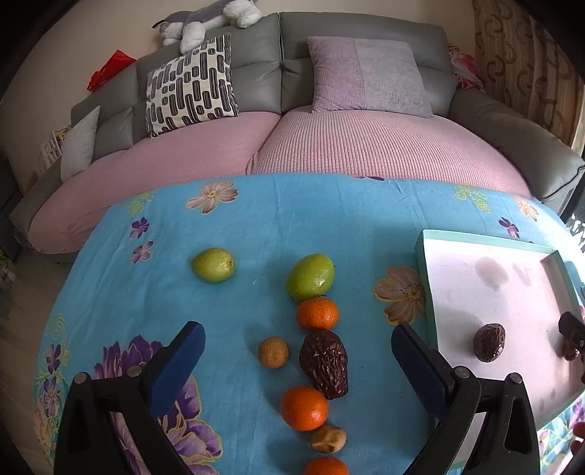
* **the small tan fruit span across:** 2.5 cm
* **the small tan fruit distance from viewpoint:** 16.3 cm
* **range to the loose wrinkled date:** 14.8 cm
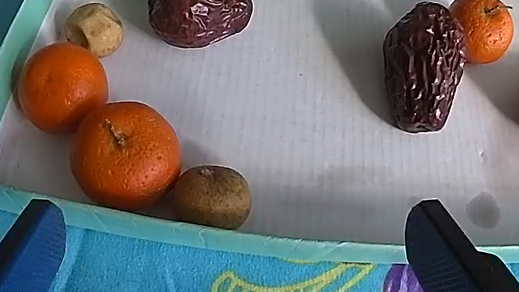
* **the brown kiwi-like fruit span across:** 2.7 cm
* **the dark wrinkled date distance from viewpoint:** 19.7 cm
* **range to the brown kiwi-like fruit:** 15.1 cm
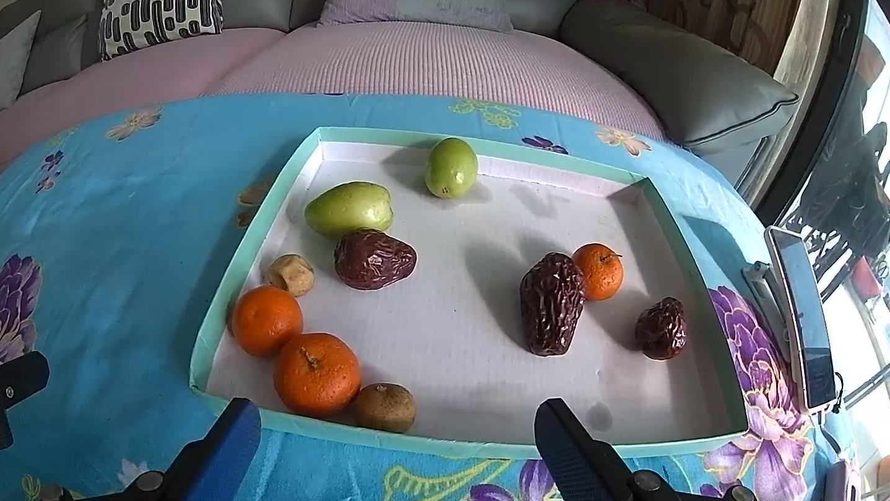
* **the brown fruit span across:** 2.8 cm
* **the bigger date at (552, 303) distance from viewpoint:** 18.6 cm
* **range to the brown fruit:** 15.5 cm
